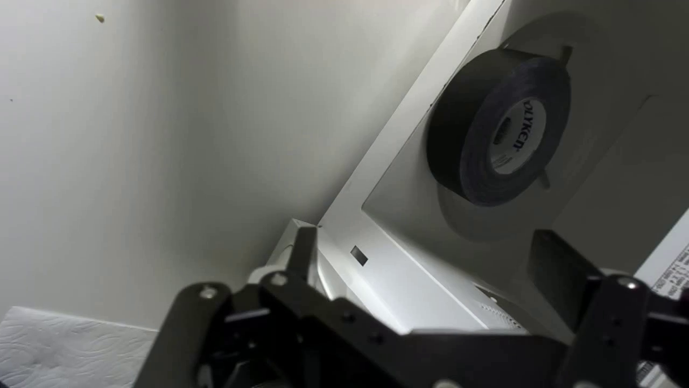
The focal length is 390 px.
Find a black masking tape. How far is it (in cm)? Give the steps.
Position in the image: (498, 119)
Edge pixels: (468, 200), (525, 53)
Apparent size = sqrt((525 - 468)**2 + (200 - 53)**2) = 158 px
True size ~ 14.2 cm
Distance from the camera = focal length * true size / apparent size = 390 * 14.2 / 158 = 35.1 cm
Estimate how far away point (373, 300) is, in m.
0.332
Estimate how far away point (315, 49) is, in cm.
35.2
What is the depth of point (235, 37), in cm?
31.5
